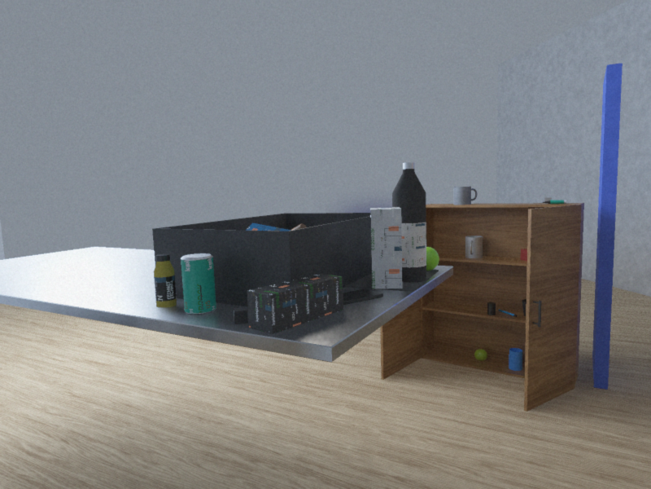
The spot at pixel 404,232 and the cube seen at 240,315 sit about 0.507 metres from each other.
The spot at pixel 473,293 and the spot at pixel 543,387 sit about 0.681 metres from each other.
The box seen at 386,248 and the bottle seen at 412,224 sit about 0.110 metres from each other.
The spot at pixel 156,236 and the spot at pixel 399,253 sit about 0.598 metres from each other.
The spot at pixel 267,288 and the spot at pixel 500,341 sit about 2.070 metres from each other.
Of the cube seen at 240,315 and the box seen at 386,248, the one with the larger depth is the box.
Of the spot at pixel 473,293 and the bottle seen at 412,224, the camera is farther from the spot at pixel 473,293.
Relative to the spot at pixel 267,288, the spot at pixel 543,387 is further back by 1.194 metres.
